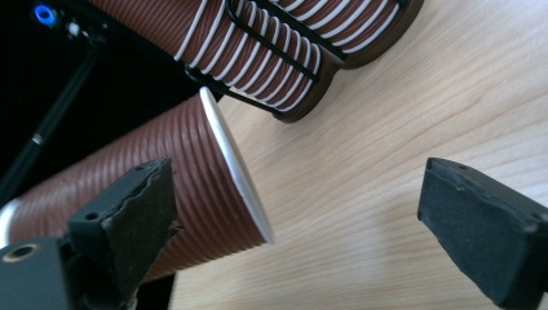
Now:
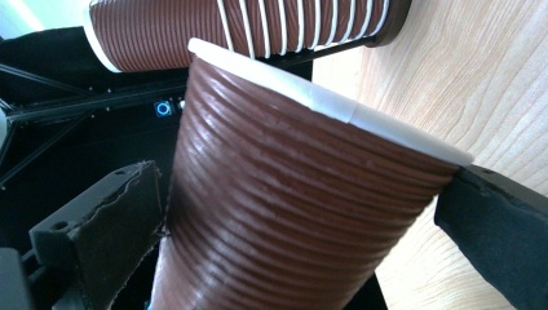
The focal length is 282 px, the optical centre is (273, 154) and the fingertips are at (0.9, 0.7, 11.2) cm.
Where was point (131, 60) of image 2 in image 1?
out of view
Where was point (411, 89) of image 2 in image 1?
[281, 162]
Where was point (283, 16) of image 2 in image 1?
[235, 58]
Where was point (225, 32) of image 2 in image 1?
[186, 36]
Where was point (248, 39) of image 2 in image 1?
[200, 52]
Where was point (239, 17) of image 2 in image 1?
[204, 35]
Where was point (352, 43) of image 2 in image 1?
[265, 106]
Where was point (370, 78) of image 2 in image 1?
[261, 135]
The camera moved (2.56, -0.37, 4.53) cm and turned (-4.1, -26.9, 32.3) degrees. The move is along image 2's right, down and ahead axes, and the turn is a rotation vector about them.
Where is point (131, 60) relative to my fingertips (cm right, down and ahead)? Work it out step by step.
In image 1: out of view, so can't triangulate
Depth ≈ 23.5 cm
Right of the camera ≈ -11.9 cm
Down from the camera ≈ -8.0 cm
From the fingertips = (right, down, depth) - fingertips = (-11.9, -8.0, 23.5) - (0.9, 0.7, 11.2) = (-12.8, -8.7, 12.3) cm
Would closing now pinch that exact spot? no
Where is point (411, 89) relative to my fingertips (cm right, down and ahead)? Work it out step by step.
In image 1: (281, 162)
Lens distortion: small
Without the rotation = (281, 162) rotated by (4.1, 26.9, -32.3) degrees = (416, 96)
Parallax in y = 96 - 89 = 7 px, too small to triangulate
Depth ≈ 23.7 cm
Right of the camera = (x - centre x) × depth / focal length = (411 - 273) × 23.7 / 282 = 11.6 cm
Down from the camera = (y - centre y) × depth / focal length = (89 - 154) × 23.7 / 282 = -5.5 cm
From the fingertips = (right, down, depth) - fingertips = (11.6, -5.5, 23.7) - (0.9, 0.7, 11.2) = (10.7, -6.2, 12.5) cm
Would closing now pinch that exact spot? no
